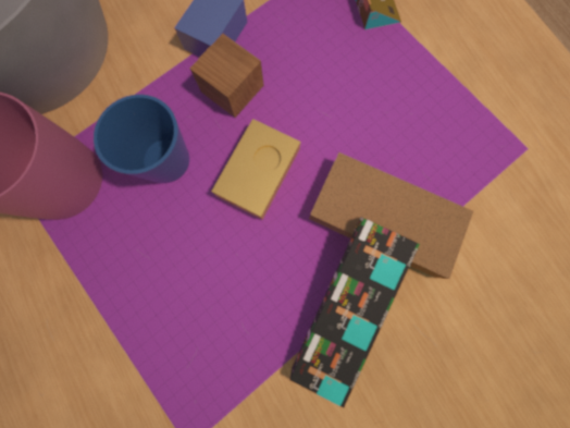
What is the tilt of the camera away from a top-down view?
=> 8 degrees
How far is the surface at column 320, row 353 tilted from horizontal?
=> 13 degrees
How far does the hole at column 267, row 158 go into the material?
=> 0.5 cm
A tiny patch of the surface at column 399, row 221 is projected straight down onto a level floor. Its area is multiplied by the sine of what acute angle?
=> 90 degrees
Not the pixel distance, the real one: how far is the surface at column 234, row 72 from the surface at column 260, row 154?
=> 8.1 cm
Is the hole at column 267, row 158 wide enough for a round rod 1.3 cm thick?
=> yes
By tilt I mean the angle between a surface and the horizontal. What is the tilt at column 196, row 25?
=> 0 degrees
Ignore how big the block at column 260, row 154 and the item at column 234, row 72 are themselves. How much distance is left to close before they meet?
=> 2.3 cm
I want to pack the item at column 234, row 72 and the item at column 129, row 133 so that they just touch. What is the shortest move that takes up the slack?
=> 4.9 cm
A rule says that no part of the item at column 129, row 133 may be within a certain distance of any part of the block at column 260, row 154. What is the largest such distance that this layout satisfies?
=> 3.7 cm
